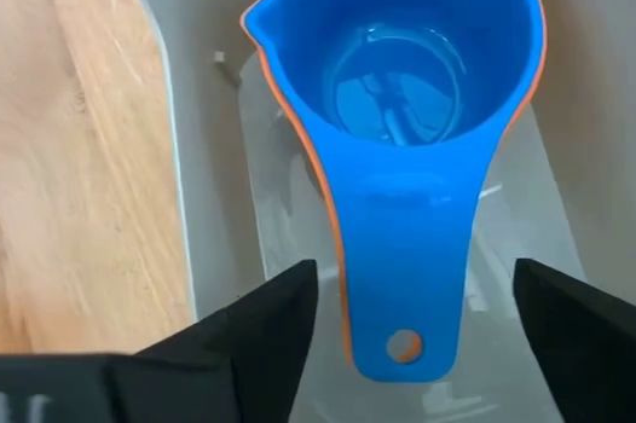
- How far should the fingers shift up or down, in the wrist frame, to be in line with the blue cup at (405, 169) (cm)?
- 3.4 cm up in the wrist view.
- How far should the fingers shift up or down, in the wrist frame, to be in line with the basket at (207, 169) (cm)?
- 2.5 cm up in the wrist view.
- Relative to my fingertips, how far to the side is the basket at (207, 169) (cm)?
- Looks like 6.1 cm to the left.
